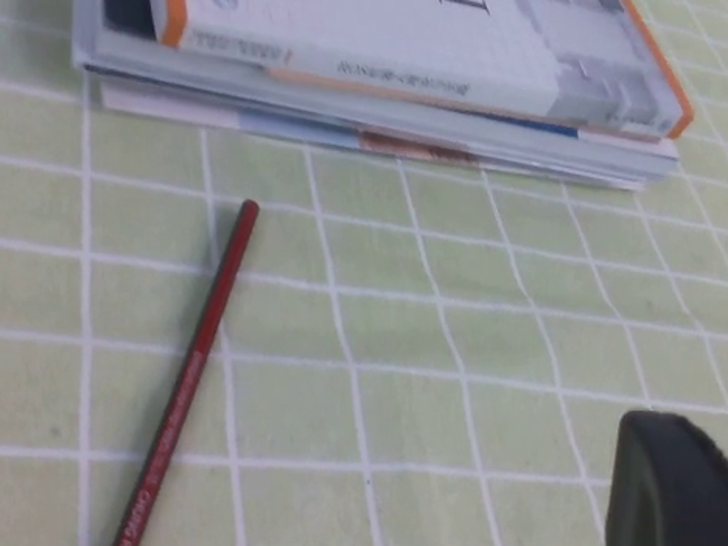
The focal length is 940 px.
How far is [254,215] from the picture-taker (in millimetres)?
368

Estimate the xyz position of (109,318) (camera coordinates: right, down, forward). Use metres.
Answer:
(-0.087, 0.015, 0.323)

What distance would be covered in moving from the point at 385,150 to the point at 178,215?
11.2 cm

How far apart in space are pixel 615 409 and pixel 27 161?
0.832 feet

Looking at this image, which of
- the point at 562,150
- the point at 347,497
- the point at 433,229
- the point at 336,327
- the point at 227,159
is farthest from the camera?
the point at 562,150

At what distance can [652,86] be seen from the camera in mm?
459

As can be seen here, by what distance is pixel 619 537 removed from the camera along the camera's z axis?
0.372 ft

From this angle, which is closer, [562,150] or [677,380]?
[677,380]

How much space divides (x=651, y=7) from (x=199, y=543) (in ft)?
1.74

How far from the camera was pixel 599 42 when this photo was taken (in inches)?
18.28

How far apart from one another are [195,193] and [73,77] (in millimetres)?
72

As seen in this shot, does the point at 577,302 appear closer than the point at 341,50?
No

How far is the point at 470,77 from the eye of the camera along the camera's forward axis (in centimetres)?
40.5

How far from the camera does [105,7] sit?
364 mm

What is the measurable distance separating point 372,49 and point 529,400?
0.16 m

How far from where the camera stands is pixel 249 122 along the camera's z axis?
406 mm

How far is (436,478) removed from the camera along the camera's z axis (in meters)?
0.34

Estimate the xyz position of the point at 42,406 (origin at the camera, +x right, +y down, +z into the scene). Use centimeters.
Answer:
(-10.0, 4.2, 29.3)

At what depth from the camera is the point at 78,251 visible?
1.098 feet

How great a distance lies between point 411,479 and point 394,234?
0.12 meters

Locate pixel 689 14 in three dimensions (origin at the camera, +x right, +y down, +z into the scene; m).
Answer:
(0.234, -0.186, 0.687)

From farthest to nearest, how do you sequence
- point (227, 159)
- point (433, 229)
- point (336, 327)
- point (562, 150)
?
point (562, 150) > point (433, 229) > point (227, 159) > point (336, 327)

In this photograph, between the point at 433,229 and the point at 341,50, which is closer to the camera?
the point at 341,50
